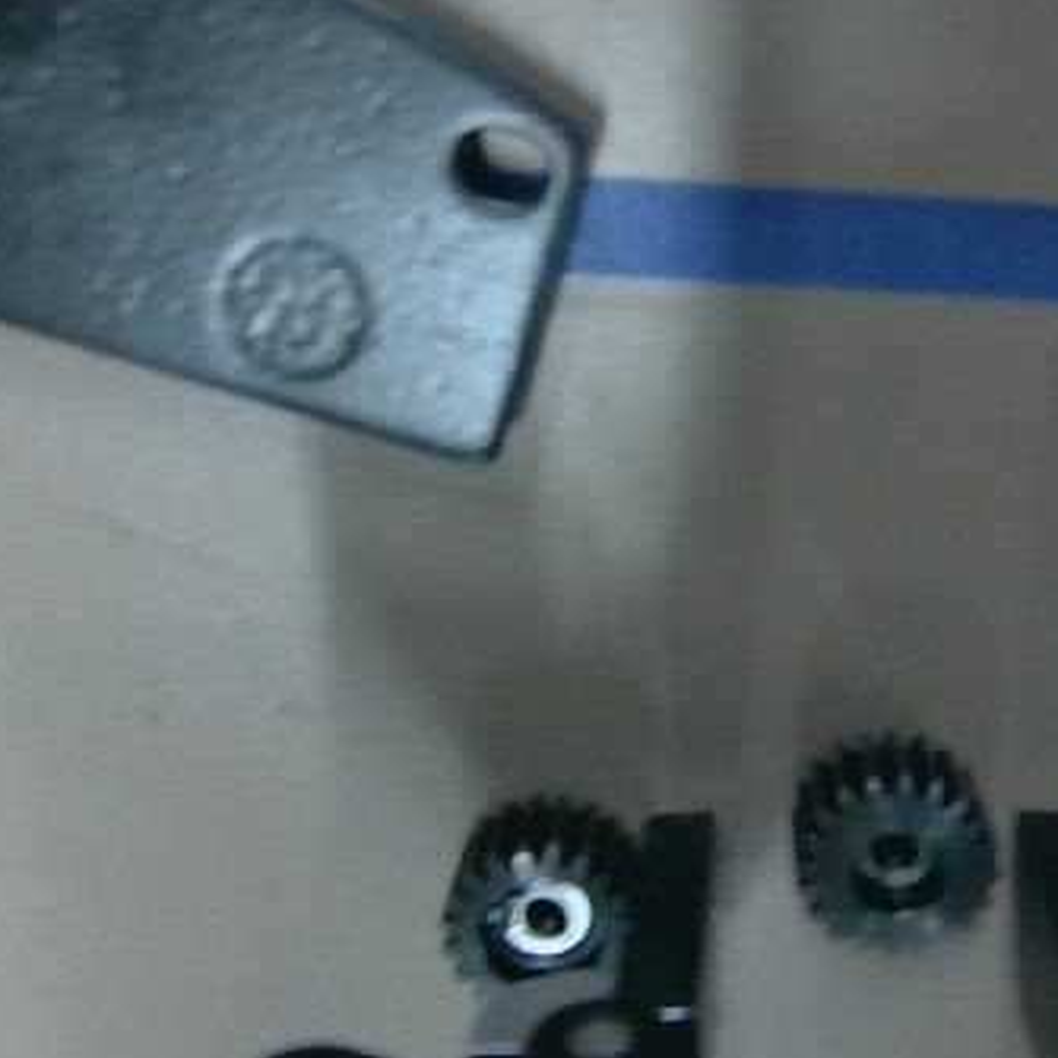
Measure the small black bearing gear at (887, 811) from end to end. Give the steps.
Physical size ≈ 2.2 cm
Opposite edges: (875, 735), (910, 944)
Apparent size = √((910 − 875)² + (944 − 735)²) = 212 px
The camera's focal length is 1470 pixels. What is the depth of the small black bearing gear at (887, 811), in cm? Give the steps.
Depth = focal length × physical size ÷ apparent size = 1470 × 2.2 ÷ 212 = 15.3 cm
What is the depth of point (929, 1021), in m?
0.17
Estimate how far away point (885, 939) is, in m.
0.16
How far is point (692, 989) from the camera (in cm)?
12.0
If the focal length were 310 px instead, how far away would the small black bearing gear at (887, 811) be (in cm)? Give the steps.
Depth = focal length × physical size ÷ apparent size = 310 × 2.2 ÷ 212 = 3.2 cm
